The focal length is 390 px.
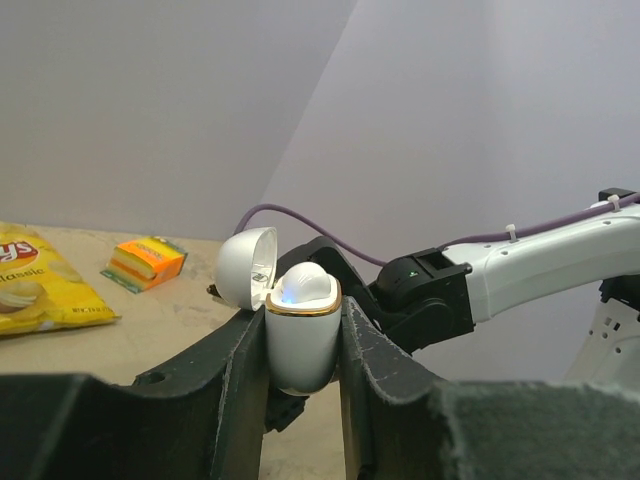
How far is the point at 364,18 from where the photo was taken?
35.04 inches

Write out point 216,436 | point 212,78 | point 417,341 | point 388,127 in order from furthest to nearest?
point 388,127 → point 212,78 → point 417,341 → point 216,436

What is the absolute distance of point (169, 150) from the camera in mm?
749

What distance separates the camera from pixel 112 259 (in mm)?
607

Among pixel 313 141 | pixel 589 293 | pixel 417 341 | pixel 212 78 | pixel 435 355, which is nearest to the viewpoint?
pixel 417 341

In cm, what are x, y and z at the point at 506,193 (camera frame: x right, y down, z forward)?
(33.7, -9.3, 72.6)

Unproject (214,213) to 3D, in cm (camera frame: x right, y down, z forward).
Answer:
(-26.6, -7.1, 92.6)

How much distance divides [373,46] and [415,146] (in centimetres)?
26.0

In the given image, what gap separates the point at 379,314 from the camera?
0.308 m

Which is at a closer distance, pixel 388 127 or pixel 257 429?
pixel 257 429

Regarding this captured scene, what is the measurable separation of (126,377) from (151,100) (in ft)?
1.540

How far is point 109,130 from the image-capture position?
646 millimetres

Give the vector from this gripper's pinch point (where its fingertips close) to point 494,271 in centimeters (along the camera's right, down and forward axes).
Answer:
(14.3, -0.2, 16.3)

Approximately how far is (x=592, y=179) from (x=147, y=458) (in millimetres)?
784

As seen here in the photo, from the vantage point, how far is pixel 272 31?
777 millimetres

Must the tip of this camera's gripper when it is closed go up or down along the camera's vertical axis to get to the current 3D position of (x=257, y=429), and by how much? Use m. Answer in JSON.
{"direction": "down", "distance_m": 0.028}

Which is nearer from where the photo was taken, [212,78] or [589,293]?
[589,293]

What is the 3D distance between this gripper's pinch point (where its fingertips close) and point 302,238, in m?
0.812

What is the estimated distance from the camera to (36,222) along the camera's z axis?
63.2 cm

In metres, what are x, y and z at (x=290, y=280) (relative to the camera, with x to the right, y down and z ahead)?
(-0.010, 0.011, 0.113)

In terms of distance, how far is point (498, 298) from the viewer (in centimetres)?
31.7

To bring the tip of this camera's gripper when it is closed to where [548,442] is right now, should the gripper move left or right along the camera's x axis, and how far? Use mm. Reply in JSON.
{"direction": "right", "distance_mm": 26}

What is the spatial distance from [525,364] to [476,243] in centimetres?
47.5

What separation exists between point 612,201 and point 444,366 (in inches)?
20.18

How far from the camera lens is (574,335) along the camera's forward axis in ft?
2.187

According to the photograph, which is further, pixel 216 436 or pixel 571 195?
pixel 571 195

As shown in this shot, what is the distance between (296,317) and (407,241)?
0.740 m
